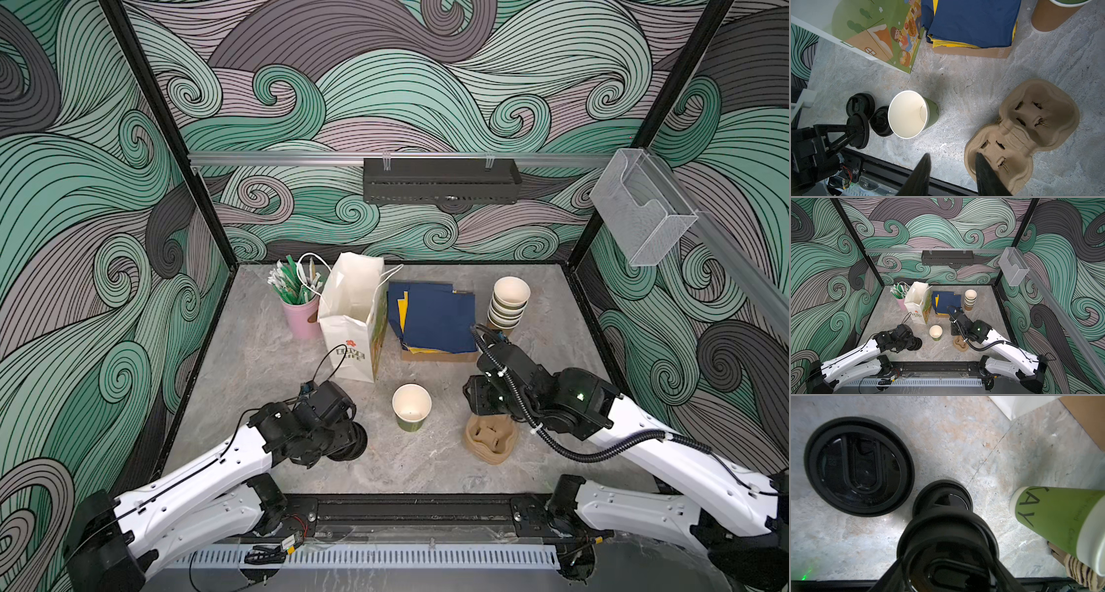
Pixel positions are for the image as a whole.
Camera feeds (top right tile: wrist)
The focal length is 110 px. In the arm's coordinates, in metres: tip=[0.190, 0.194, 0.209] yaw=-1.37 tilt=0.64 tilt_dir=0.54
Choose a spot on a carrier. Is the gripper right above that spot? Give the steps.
Carrier: pixel (1029, 122)
Where the gripper would land: (970, 127)
Gap right in the image: about 0.124 m
Gap up in the image: about 0.017 m
Image right, in the arm's axes = (cos(yaw), sin(yaw)) = (cos(-1.37), sin(-1.37)) = (0.199, -0.980)
Image up, in the arm's axes = (-sin(yaw), cos(yaw)) = (0.980, 0.199)
Move = gap right * image right + gap up * image up = 0.124 * (0.199, -0.980) + 0.017 * (0.980, 0.199) = (0.041, -0.118) m
New position = tip + move = (0.190, 0.194) + (0.041, -0.118) = (0.231, 0.076) m
Length of the move = sqrt(0.041^2 + (-0.118)^2) = 0.125 m
Lined up (within 0.02 m)? 0.125 >= 0.02, so no
